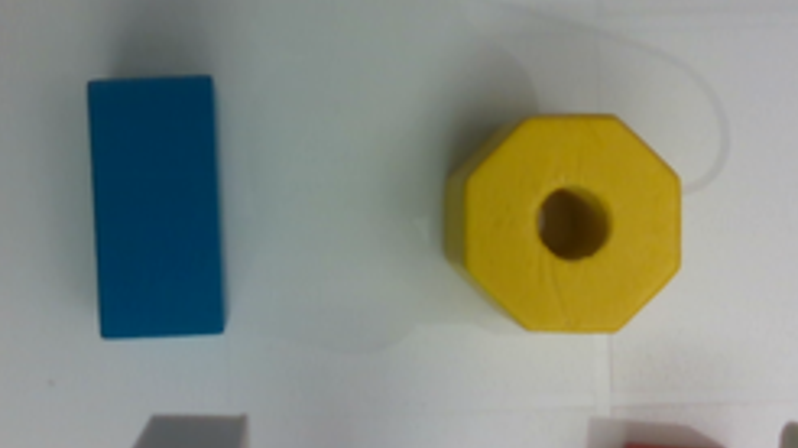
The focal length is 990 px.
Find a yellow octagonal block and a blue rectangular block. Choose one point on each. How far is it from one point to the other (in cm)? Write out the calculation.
Yellow octagonal block: at (562, 212), depth: about 24.9 cm
Blue rectangular block: at (154, 128), depth: about 22.7 cm
Difference across the image: about 10.1 cm
Depth difference = 24.9 - 22.7 = 2.2 cm
Straight-line distance = sqrt(difference across the image^2 + depth difference^2) = sqrt(10.1^2 + 2.2^2) = 10.3 cm
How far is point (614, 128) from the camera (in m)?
0.225
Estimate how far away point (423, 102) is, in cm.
25.4
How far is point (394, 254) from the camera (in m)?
0.254
